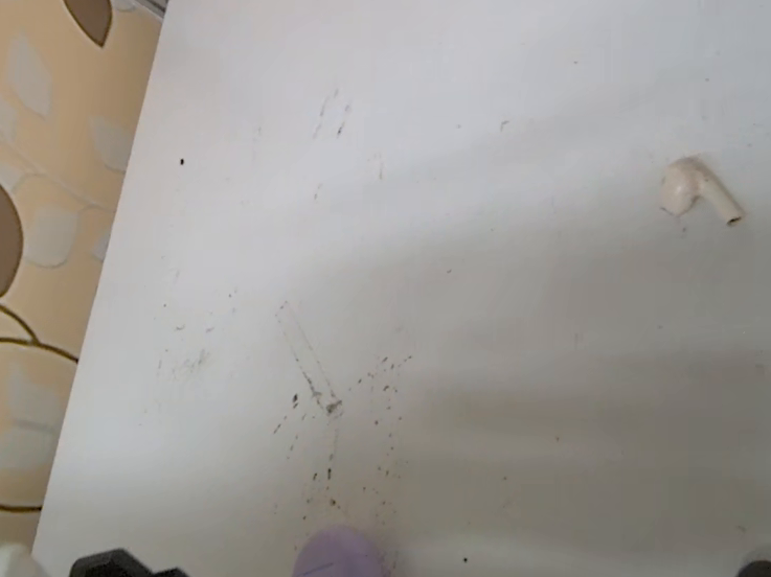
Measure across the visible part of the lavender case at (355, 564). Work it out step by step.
True size ≈ 4.3 cm
Edge pixels: (297, 556), (388, 569)
Size in pixels = sqrt((388 - 297)^2 + (569 - 556)^2) = 92 px
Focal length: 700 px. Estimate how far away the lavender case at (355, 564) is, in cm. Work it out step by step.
Distance from the camera = focal length * true size / size in pixels = 700 * 4.3 / 92 = 32.7 cm
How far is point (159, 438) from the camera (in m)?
0.489
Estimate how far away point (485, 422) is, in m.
0.299
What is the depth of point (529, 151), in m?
0.330
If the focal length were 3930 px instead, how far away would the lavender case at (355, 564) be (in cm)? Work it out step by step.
Distance from the camera = focal length * true size / size in pixels = 3930 * 4.3 / 92 = 183.7 cm
